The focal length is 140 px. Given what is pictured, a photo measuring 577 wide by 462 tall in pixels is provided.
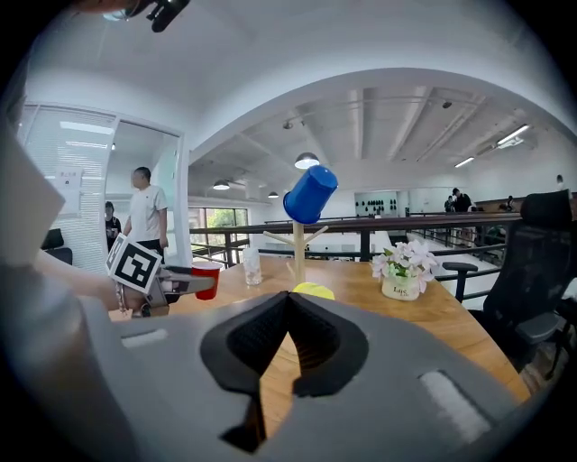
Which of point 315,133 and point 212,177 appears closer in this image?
point 315,133

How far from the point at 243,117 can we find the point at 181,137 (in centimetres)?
108.0

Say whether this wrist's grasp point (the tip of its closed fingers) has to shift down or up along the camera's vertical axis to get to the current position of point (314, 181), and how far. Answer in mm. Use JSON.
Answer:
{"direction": "up", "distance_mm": 111}

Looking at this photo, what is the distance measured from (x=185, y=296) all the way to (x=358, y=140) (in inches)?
213.54

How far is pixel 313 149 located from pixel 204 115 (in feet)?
12.698

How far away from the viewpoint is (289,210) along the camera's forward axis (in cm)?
21.8

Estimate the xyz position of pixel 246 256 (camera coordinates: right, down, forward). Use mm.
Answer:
(-170, 123, 523)

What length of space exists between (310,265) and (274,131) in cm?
392.3

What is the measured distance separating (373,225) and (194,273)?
92.5 cm

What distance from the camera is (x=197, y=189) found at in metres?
4.234

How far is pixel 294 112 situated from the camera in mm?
2579

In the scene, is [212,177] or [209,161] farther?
[212,177]

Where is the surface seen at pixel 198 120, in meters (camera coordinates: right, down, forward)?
(-1.426, -1.664, 1.590)

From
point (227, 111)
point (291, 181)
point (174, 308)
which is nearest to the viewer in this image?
point (174, 308)

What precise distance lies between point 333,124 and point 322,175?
4.373 meters

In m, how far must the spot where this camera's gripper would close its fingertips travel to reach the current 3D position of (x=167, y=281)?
0.200

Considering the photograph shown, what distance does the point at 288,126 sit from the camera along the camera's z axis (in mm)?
2310

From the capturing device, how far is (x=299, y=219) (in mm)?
220

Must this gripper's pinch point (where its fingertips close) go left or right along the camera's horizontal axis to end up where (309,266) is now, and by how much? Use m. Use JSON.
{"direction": "right", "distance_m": 0.118}

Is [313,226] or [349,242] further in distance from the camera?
[349,242]

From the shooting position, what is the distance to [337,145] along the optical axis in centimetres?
441.8

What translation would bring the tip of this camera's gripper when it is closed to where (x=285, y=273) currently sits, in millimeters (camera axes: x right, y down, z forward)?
(-12, 181, 535)

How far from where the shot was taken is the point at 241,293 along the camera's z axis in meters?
0.464

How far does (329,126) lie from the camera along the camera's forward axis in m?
3.369

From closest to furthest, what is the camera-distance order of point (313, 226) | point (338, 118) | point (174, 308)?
point (174, 308)
point (313, 226)
point (338, 118)

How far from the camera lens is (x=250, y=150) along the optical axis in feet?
13.496

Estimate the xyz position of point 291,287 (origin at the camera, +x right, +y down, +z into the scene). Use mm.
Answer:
(10, 239, 502)
